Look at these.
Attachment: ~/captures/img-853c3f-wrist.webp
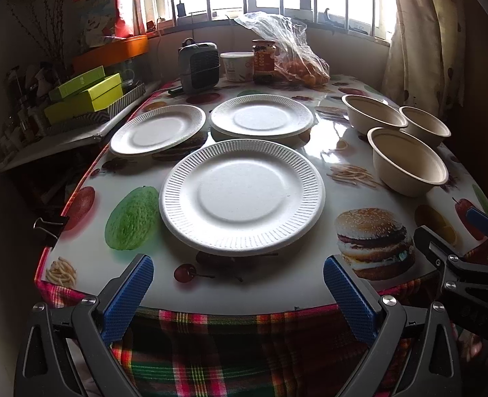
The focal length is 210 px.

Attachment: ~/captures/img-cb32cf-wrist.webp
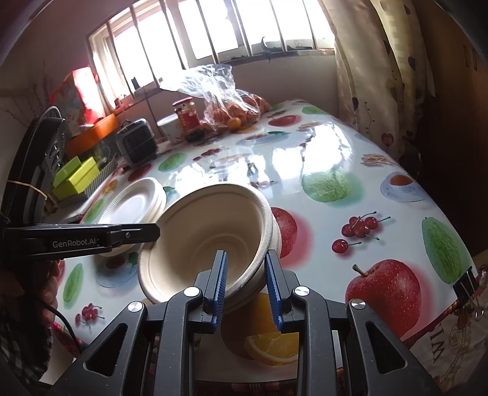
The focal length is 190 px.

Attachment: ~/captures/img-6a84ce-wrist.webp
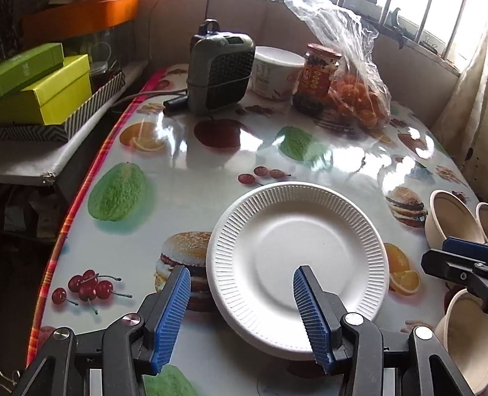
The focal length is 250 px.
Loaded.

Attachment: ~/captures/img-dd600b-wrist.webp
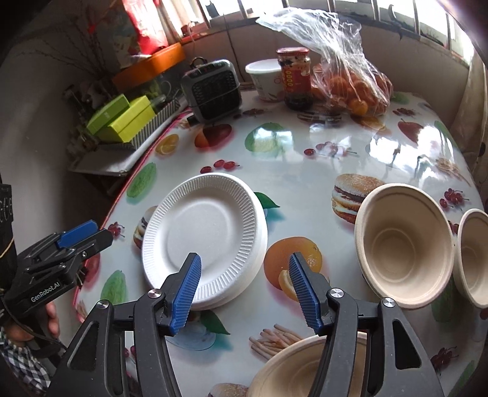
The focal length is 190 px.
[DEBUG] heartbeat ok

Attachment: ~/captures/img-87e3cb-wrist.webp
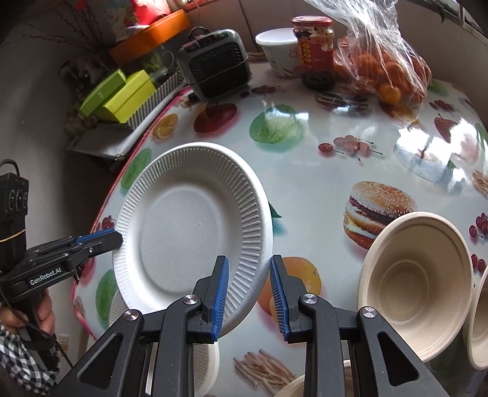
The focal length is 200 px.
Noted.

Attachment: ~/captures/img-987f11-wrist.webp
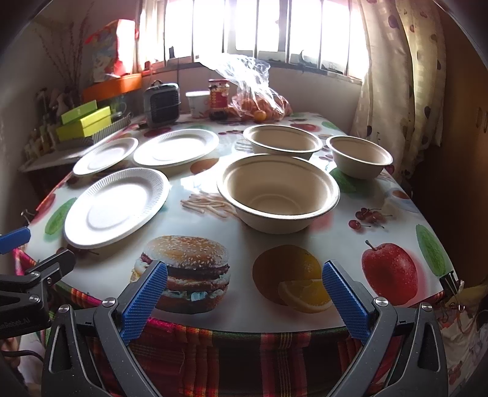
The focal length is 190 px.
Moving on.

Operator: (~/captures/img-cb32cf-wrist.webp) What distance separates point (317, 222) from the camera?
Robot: The depth is 21.1 cm.
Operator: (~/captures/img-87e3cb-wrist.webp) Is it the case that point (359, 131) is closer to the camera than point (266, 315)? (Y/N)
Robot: N
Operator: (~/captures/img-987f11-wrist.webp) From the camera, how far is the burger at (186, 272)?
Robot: Depth: 15.9 cm.
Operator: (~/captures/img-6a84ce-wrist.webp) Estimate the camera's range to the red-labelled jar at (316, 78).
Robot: The depth is 39.7 cm.
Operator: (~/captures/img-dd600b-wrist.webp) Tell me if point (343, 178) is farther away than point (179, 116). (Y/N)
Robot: N
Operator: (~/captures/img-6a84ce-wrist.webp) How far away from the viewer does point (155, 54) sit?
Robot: 58.2 cm, roughly.
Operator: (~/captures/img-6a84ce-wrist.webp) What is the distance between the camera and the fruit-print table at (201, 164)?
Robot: Roughly 31.5 cm from the viewpoint.
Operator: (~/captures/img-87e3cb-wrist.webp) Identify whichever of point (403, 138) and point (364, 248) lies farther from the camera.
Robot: Point (403, 138) sits farther back.
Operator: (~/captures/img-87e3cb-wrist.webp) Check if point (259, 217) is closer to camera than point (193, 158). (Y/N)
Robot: Y
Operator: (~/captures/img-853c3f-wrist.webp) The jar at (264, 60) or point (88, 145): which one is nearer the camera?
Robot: Point (88, 145) is in front.
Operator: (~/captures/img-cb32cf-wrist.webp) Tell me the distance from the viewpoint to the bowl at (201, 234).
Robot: The bowl at (201, 234) sits about 19.8 cm away.
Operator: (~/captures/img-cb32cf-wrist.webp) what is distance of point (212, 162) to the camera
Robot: It's roughly 39.2 cm from the lens.
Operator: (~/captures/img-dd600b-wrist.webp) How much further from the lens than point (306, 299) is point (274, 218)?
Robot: Point (274, 218) is 15.3 cm farther back.
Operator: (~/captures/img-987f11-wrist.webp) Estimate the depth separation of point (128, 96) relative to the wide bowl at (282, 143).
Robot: The gap is 27.9 cm.
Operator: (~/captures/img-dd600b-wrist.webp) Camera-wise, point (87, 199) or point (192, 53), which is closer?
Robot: Point (192, 53) is the nearer one.
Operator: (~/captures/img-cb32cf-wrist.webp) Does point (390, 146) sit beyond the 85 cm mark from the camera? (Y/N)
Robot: N
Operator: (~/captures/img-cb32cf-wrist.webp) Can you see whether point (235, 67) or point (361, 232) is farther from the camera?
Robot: Point (235, 67) sits farther back.
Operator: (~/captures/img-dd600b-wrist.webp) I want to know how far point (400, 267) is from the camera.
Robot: 15.1 cm or so.
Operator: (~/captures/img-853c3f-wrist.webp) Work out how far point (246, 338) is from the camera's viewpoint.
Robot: Looks like 13.5 cm.
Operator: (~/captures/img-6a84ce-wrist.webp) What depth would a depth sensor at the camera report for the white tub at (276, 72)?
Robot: About 42.3 cm from the camera.
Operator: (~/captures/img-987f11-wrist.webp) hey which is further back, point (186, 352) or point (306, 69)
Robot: Point (306, 69) is deeper.
